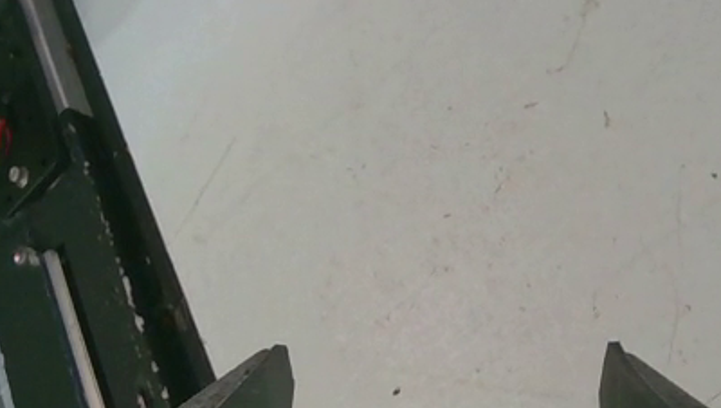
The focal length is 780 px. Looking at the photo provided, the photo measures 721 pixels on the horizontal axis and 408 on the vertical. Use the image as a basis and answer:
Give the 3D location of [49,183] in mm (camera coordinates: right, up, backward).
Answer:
(-204, 12, -545)

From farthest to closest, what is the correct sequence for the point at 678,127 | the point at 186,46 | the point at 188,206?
the point at 186,46
the point at 188,206
the point at 678,127

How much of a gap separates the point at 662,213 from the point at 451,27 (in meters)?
0.146

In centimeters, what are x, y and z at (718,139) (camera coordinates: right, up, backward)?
(14.3, 2.6, -29.9)

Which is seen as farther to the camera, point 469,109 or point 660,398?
point 469,109

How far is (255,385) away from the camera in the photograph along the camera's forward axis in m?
0.124

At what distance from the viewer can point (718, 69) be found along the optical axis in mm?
306

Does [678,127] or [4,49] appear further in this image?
[4,49]

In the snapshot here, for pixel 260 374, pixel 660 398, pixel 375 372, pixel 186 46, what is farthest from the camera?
pixel 186 46

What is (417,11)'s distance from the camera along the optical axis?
0.405 metres

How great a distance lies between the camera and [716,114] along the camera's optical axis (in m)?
0.302

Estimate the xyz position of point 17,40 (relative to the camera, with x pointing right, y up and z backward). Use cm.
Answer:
(-24.2, 11.4, -59.7)

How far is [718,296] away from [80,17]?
1.549ft

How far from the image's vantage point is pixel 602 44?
33.9 cm

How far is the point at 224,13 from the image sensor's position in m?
0.491

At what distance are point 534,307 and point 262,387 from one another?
0.221 metres

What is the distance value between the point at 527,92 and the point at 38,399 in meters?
0.356

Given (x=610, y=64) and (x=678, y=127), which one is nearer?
(x=678, y=127)

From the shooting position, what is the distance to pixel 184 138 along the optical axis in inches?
19.11

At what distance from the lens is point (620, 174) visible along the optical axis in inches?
12.58

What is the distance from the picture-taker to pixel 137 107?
51.8 centimetres

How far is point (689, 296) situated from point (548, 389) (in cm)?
6.9

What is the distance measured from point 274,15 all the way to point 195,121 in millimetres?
79
